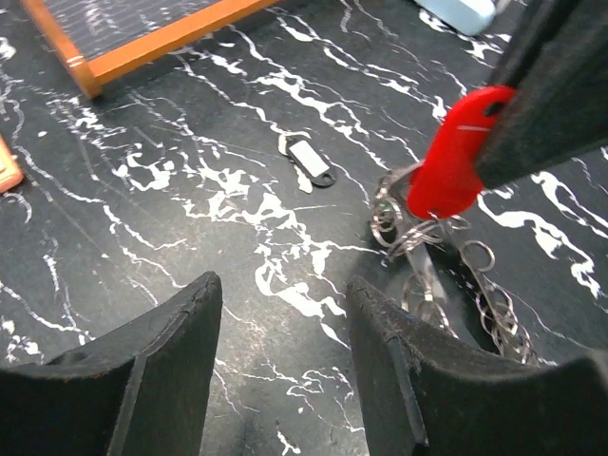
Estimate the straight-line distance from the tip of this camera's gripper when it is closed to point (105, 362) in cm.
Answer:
8.5

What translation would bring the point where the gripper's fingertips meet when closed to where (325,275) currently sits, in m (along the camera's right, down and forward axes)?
(0.022, 0.013, 0.123)

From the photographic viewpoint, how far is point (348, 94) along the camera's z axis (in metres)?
0.338

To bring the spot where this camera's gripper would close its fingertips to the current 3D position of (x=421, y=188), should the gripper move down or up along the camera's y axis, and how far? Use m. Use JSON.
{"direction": "up", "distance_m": 0.031}

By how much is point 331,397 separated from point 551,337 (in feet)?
0.482

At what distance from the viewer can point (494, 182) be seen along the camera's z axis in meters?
0.117

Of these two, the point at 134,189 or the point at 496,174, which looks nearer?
the point at 496,174

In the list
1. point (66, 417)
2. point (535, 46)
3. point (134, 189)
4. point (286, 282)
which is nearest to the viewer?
point (66, 417)

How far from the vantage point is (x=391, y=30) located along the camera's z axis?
14.68 inches

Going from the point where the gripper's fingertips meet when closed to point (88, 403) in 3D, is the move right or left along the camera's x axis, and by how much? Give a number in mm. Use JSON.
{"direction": "left", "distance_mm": 19}

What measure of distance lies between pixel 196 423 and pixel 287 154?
0.227 metres

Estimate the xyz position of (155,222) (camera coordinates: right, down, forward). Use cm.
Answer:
(-10.3, -0.4, 28.0)

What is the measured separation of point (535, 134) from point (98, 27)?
0.375 m

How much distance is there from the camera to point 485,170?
0.372ft

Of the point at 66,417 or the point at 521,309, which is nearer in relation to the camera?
the point at 66,417

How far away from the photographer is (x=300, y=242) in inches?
11.05

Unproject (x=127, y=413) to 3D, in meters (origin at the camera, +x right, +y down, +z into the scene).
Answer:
(-0.028, 0.029, 0.063)

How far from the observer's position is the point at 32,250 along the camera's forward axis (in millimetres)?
266

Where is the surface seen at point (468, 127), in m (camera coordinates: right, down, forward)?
(0.043, -0.026, 0.108)

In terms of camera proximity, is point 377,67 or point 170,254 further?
point 377,67

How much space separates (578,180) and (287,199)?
22.2cm

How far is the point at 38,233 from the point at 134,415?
0.847 feet

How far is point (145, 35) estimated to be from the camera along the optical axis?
0.351 meters

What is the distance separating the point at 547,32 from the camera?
0.303ft

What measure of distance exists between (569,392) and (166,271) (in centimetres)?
25.6

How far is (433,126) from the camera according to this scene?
1.083 feet

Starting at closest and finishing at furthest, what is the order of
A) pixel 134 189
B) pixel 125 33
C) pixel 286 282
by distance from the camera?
pixel 286 282 < pixel 134 189 < pixel 125 33
